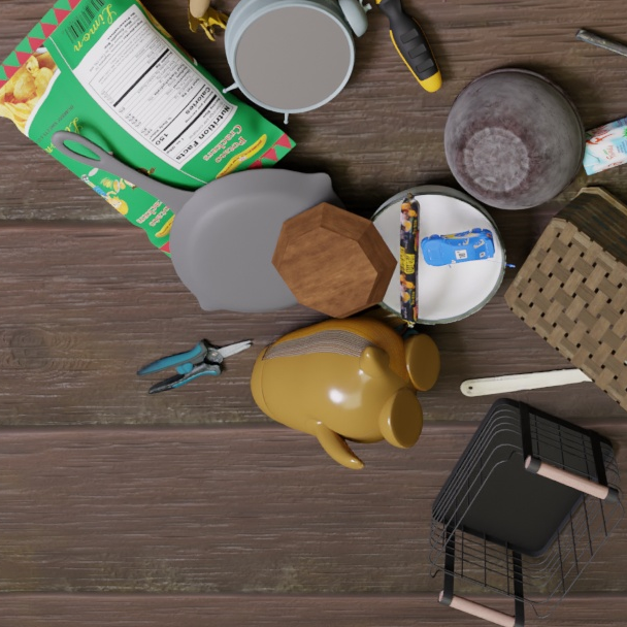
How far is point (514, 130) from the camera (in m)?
0.90
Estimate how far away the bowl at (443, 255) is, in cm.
100.3
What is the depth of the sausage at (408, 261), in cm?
96.0
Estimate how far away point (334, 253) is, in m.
0.96
